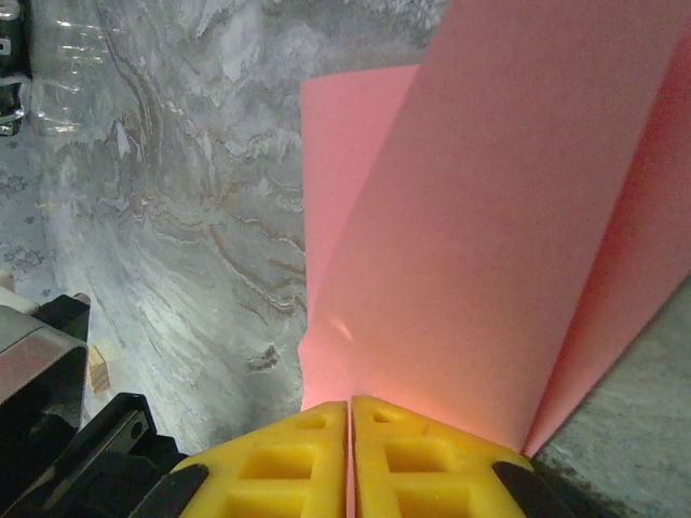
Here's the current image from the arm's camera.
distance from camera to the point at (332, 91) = 3.4in
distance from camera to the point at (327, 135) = 3.5in
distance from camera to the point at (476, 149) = 2.5in
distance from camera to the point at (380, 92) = 3.0in
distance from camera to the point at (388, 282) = 3.2in
